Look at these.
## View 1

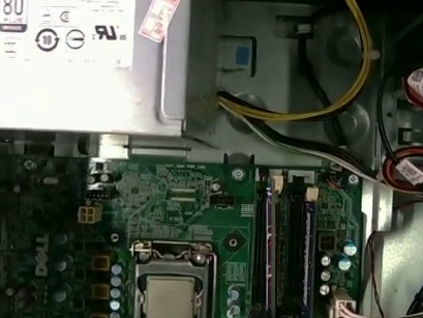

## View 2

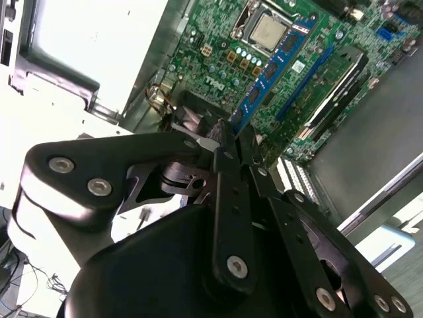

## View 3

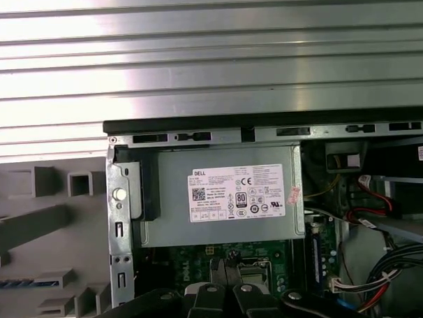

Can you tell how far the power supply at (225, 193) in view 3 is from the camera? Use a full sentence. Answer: The distance between the lens and the power supply at (225, 193) in view 3 is 22.3 centimeters.
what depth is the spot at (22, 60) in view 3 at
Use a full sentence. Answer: The distance between the camera and the spot at (22, 60) in view 3 comes out to 37.6 centimeters.
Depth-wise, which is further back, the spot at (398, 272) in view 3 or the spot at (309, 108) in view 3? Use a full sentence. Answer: Comparing how far the spot at (398, 272) in view 3 and the spot at (309, 108) in view 3 are from the camera, the farther is the spot at (309, 108) in view 3.
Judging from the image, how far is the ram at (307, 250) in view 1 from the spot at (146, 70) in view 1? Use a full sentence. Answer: From the ram at (307, 250) in view 1 to the spot at (146, 70) in view 1 it is 16.3 centimeters.
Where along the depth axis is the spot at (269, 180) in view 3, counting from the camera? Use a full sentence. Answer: The estimated depth of the spot at (269, 180) in view 3 from the camera is 22.5 centimeters.
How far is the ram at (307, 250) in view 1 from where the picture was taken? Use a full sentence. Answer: The distance between the lens and the ram at (307, 250) in view 1 is 24.0 centimeters.
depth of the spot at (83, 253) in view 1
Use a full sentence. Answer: The range from the camera to the spot at (83, 253) in view 1 is 26.5 centimeters.
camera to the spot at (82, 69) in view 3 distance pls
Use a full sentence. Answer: The estimated depth of the spot at (82, 69) in view 3 from the camera is 37.9 centimeters.
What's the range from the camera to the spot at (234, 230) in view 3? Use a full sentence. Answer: The camera is separated from the spot at (234, 230) in view 3 by 22.3 centimeters.
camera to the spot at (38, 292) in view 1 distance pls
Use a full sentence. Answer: The camera sees the spot at (38, 292) in view 1 at a depth of 26.8 centimeters.
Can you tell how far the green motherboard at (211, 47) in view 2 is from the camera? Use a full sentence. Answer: The distance between the camera and the green motherboard at (211, 47) in view 2 comes out to 31.6 centimeters.
